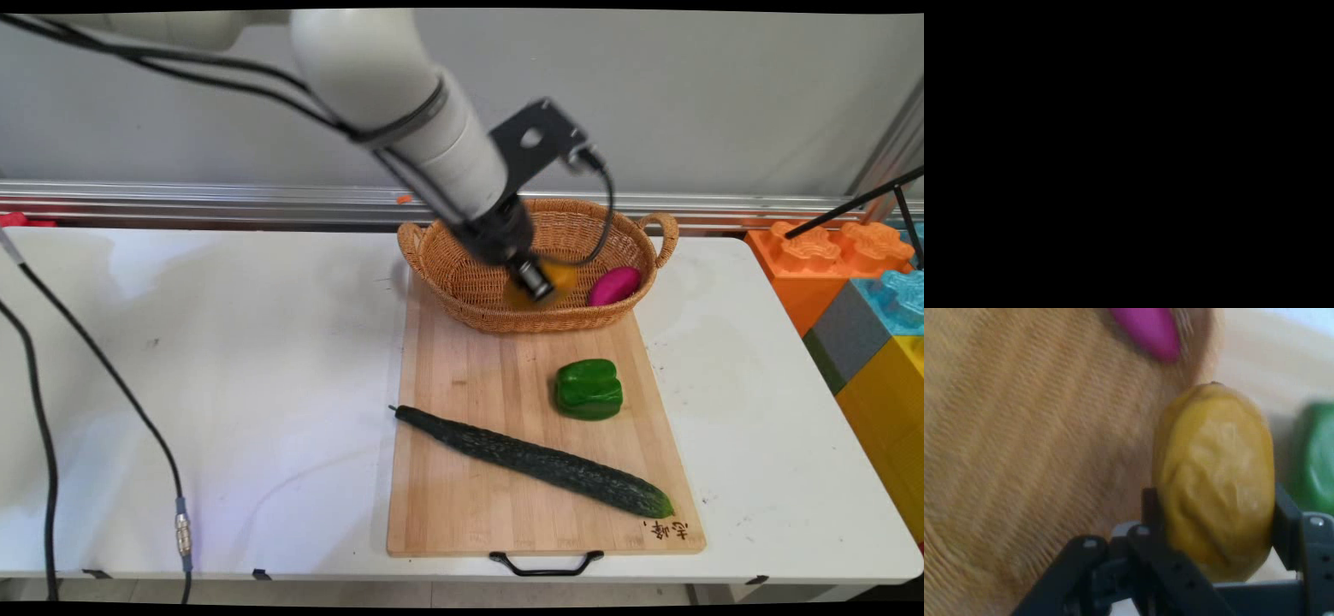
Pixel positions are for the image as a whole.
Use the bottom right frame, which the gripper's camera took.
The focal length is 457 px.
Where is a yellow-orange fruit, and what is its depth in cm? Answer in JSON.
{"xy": [1215, 476], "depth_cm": 15.3}
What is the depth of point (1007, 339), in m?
0.398
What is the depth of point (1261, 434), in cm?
16.5
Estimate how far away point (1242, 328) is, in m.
0.378
